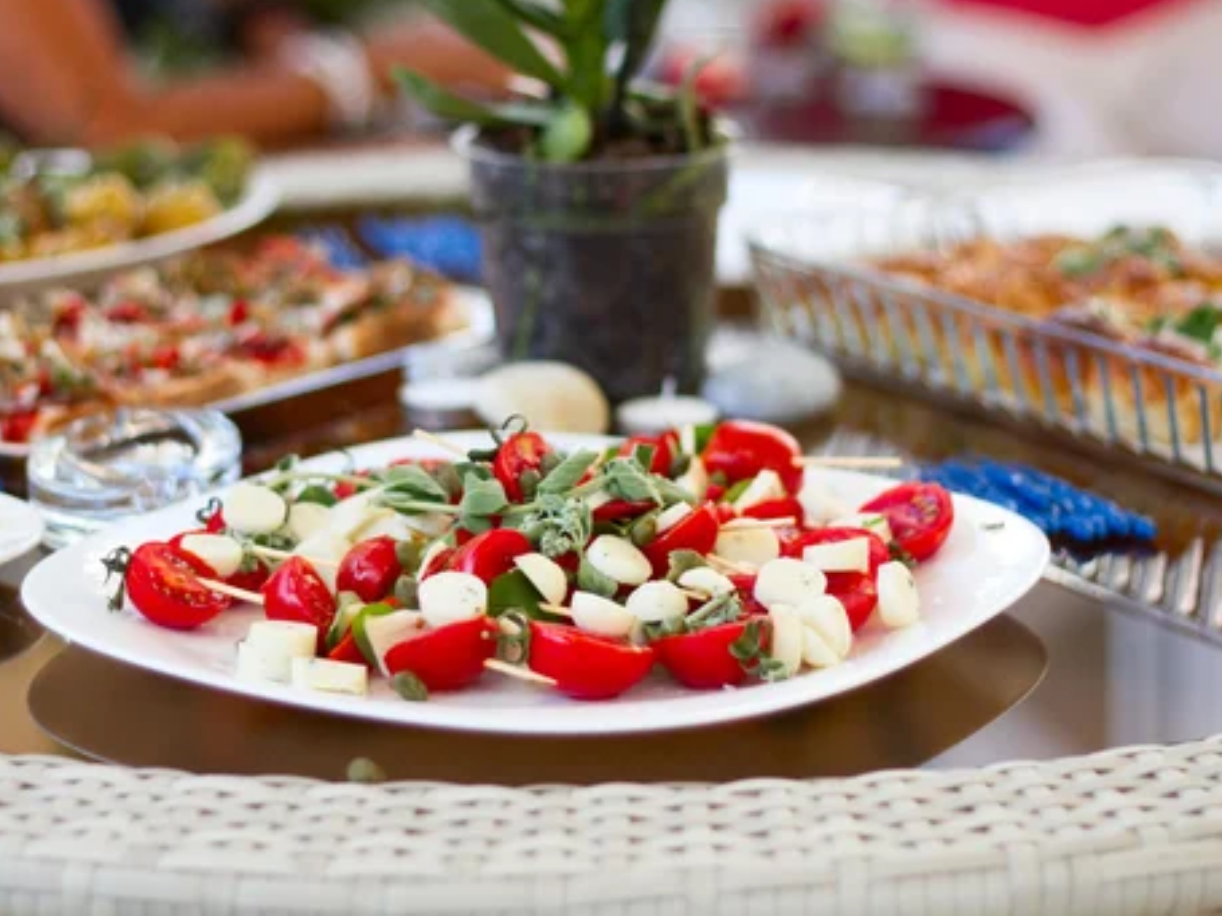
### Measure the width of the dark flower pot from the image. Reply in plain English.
Side to side, the width of the dark flower pot is about 11.6 cm.

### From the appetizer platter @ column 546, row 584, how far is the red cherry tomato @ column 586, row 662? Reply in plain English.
From the appetizer platter @ column 546, row 584 to the red cherry tomato @ column 586, row 662 it is 3.8 cm.

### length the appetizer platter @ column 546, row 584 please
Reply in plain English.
Judging from the image, the appetizer platter @ column 546, row 584 is about 32.8 cm long.

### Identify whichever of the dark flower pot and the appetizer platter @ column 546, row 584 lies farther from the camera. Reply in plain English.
Measured from the camera, the farther of the dark flower pot and the appetizer platter @ column 546, row 584 is the dark flower pot.

